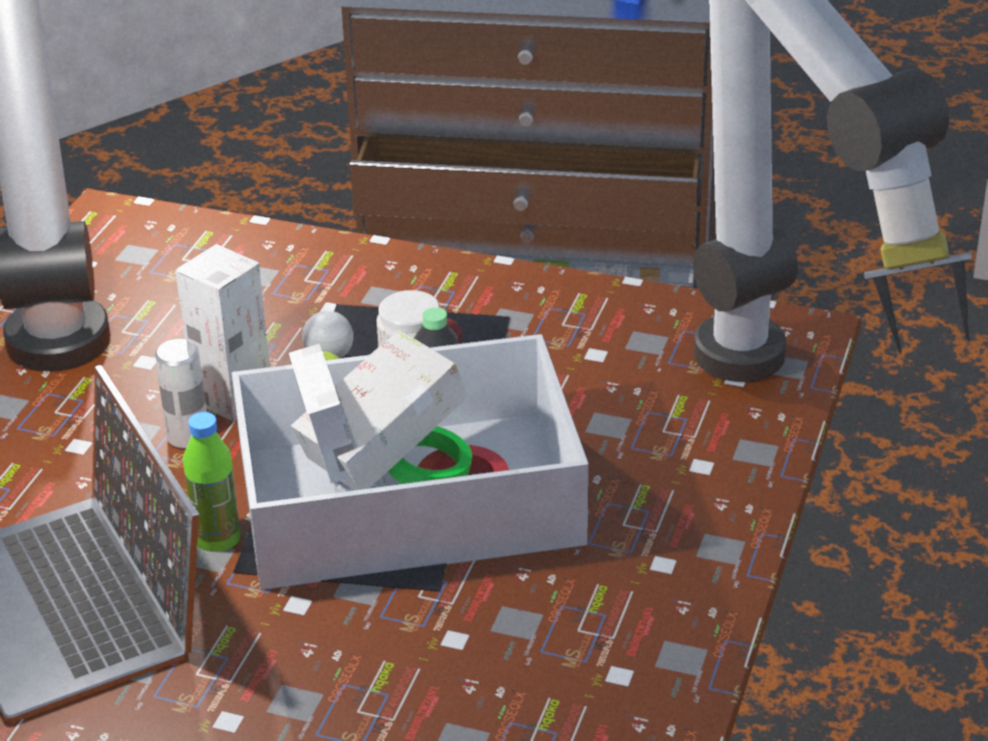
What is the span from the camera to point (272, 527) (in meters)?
2.218

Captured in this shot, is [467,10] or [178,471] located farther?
[467,10]

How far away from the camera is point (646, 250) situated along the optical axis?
13.627 feet

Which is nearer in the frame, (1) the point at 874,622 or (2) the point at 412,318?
(2) the point at 412,318

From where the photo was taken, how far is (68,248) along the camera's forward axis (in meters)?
2.552

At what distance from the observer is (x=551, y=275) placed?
9.123 ft

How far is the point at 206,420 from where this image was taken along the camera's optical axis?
2.243 meters

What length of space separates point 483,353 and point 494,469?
0.167 m

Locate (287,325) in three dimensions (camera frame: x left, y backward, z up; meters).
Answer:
(0.279, -2.693, 0.060)

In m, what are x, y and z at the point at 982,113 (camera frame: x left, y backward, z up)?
(-1.217, -4.974, 0.640)

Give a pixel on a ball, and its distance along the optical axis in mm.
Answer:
[328,333], 2576 mm

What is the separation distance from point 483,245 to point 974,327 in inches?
41.37

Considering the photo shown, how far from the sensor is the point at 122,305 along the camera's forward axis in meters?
2.740

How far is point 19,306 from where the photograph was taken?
2584mm

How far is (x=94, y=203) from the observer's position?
2.961 m

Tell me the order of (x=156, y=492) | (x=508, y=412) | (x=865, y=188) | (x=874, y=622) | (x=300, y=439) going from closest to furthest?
(x=156, y=492)
(x=300, y=439)
(x=508, y=412)
(x=874, y=622)
(x=865, y=188)

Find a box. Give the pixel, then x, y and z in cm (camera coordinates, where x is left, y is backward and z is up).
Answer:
(389, 407), at (11.9, -228.0, -4.2)

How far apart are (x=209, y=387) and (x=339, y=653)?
0.481m

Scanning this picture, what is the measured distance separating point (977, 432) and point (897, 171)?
1857mm
